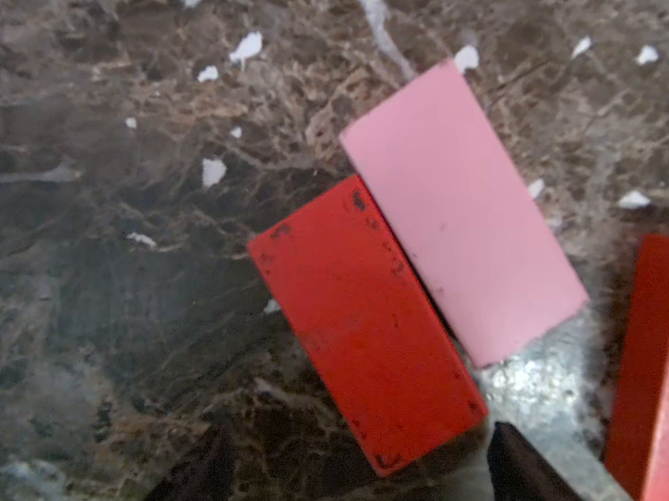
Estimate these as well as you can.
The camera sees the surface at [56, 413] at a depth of 0.110 meters.
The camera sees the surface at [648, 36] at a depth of 0.085 meters.
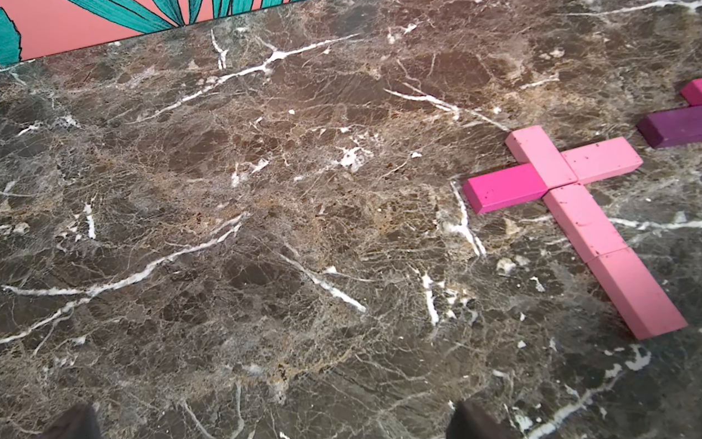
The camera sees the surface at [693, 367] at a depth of 0.329 meters.
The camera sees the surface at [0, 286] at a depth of 0.283 meters.
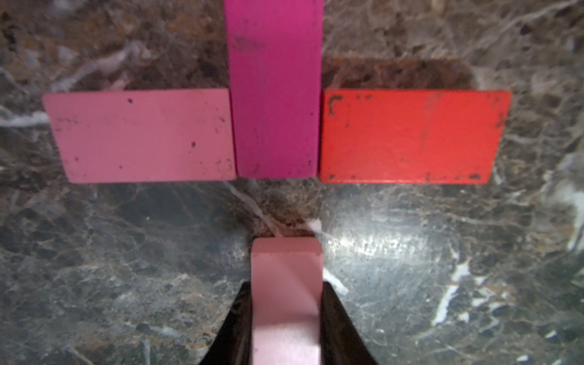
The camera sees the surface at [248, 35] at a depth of 0.061 meters.
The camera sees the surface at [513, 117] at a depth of 0.082 meters.
